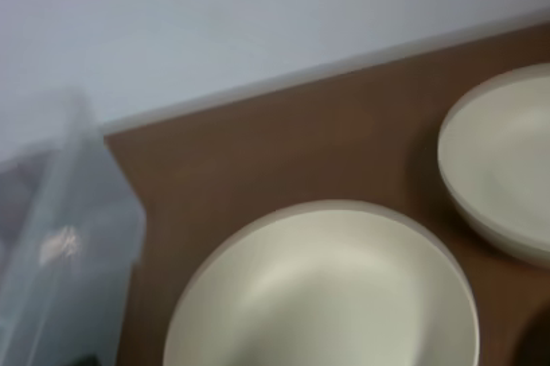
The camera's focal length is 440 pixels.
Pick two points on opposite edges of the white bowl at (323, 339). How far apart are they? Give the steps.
Actual size ≈ 19.6 cm
Edge pixels: (168, 331), (478, 331)
Size in pixels = 478 − 168 = 310 px
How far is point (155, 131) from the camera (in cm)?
55.4
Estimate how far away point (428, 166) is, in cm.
41.2
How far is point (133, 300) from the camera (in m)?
0.384
